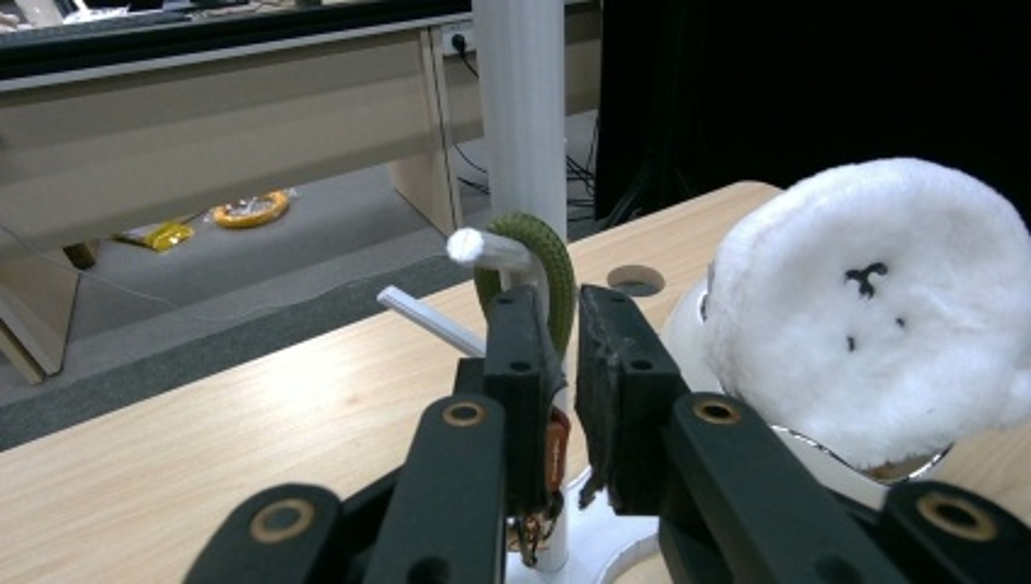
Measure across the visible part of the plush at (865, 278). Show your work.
True size ≈ 12.5 cm
Edges: (865, 164), (865, 465)
Size in pixels = 465 - 164 = 301 px
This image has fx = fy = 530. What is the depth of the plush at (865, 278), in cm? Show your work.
Depth = focal length · true size / size in pixels = 530 · 12.5 / 301 = 22.0 cm
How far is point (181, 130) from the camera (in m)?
1.174
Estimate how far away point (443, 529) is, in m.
0.051
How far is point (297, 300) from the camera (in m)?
1.509
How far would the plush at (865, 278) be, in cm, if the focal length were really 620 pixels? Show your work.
Depth = focal length · true size / size in pixels = 620 · 12.5 / 301 = 25.7 cm
